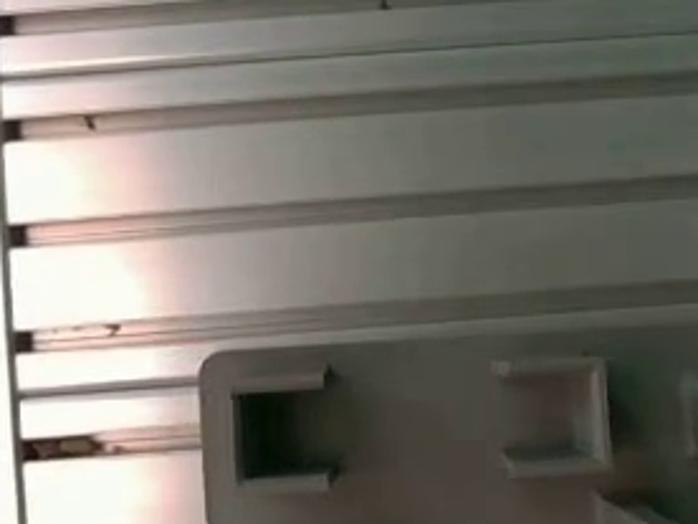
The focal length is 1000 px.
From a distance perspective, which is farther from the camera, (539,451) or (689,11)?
(689,11)

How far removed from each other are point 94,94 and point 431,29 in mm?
129

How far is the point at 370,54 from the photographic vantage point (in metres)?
0.380

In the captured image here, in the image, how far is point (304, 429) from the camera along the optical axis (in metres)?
0.365

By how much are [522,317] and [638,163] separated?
0.240ft

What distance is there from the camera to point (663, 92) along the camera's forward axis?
1.233 ft

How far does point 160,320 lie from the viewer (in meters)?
0.376

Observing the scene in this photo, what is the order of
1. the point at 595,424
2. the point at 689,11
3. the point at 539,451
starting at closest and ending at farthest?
the point at 595,424
the point at 539,451
the point at 689,11

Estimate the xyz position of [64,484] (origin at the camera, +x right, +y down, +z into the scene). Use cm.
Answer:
(-10.5, 8.2, 37.2)

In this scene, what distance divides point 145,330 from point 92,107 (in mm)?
86

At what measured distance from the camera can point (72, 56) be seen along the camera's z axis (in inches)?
15.07

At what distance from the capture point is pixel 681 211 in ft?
1.220

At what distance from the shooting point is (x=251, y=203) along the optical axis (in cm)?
37.7

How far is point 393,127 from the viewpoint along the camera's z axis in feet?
1.238

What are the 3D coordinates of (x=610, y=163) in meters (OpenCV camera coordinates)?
(0.099, -0.037, 0.374)

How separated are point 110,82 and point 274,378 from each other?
0.442 feet

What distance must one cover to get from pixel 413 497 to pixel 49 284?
15.6 cm

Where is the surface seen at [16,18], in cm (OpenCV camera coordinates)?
(-12.5, -9.2, 38.7)

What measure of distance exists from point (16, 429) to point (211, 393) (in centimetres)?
7.5

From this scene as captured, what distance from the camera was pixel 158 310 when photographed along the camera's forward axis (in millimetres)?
376

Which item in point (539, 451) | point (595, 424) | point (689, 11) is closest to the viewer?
point (595, 424)

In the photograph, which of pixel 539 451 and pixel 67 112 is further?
pixel 67 112

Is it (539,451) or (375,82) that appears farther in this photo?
(375,82)
